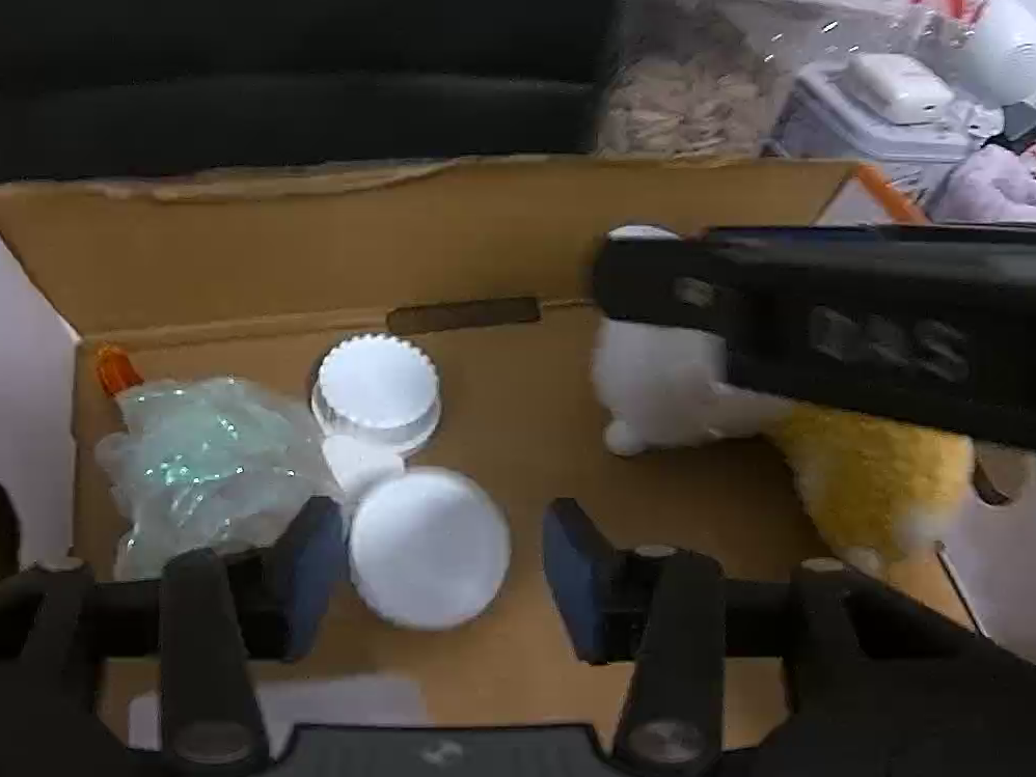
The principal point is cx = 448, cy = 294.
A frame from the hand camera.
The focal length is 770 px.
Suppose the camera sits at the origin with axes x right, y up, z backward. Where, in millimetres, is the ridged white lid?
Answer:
-20, -18, -235
